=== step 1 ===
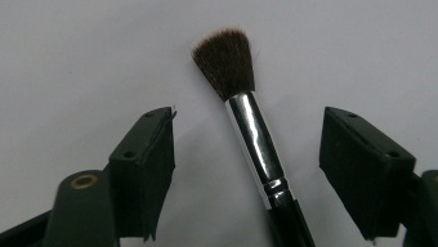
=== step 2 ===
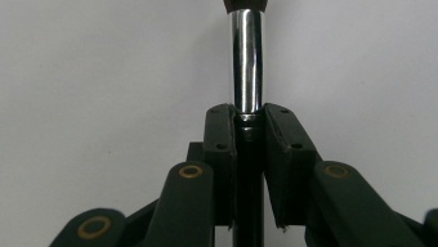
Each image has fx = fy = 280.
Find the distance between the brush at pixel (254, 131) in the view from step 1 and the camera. around 0.116 m
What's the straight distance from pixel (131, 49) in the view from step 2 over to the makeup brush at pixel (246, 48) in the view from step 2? around 0.079 m
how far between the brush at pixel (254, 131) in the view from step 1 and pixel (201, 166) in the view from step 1 around 0.027 m
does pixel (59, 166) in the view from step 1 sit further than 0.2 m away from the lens nope
